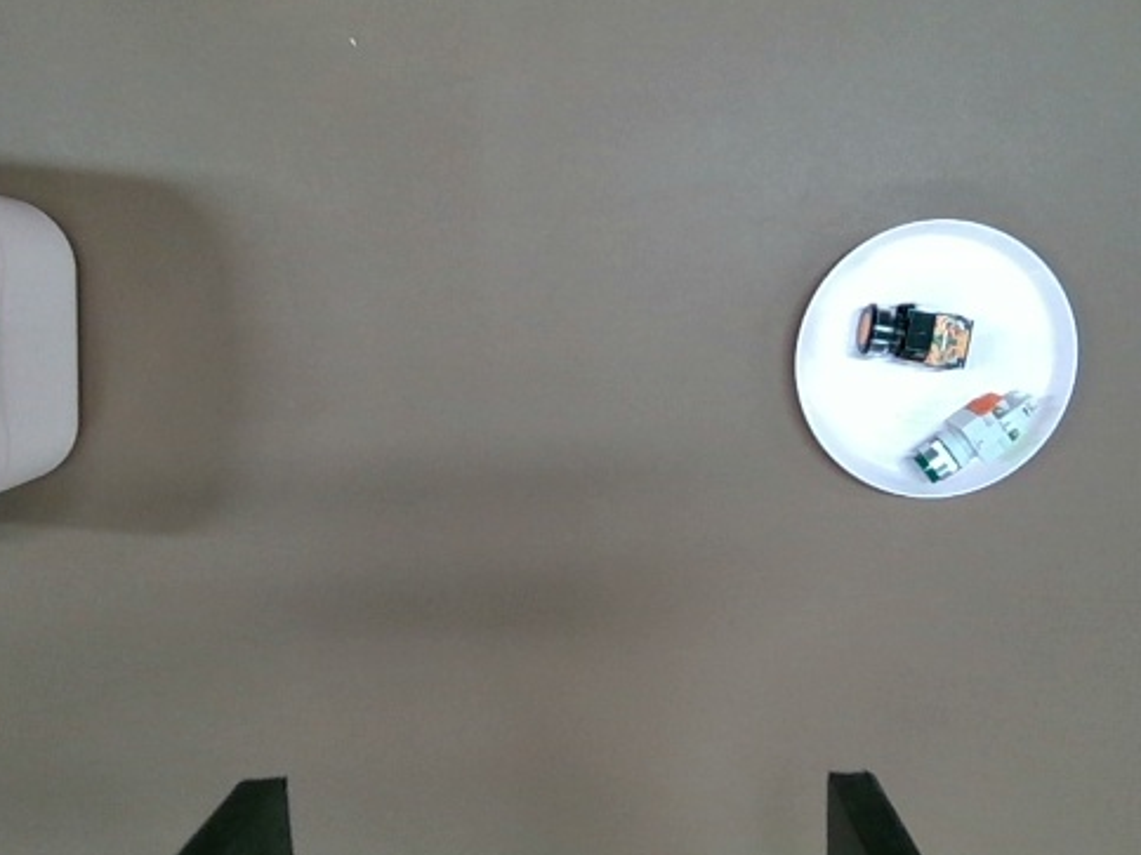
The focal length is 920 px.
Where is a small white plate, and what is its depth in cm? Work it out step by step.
Position in the image: (866, 408)
Edges: (835, 459), (1036, 258)
Span in pixels = √((1036 - 835)² + (459 - 258)²) = 284 px
Real span ≈ 18.5 cm
Distance from the camera = focal length × real span / span in pixels = 920 × 18.5 / 284 = 59.9 cm
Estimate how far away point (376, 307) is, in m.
0.640
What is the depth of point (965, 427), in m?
0.604
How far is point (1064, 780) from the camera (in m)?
0.667
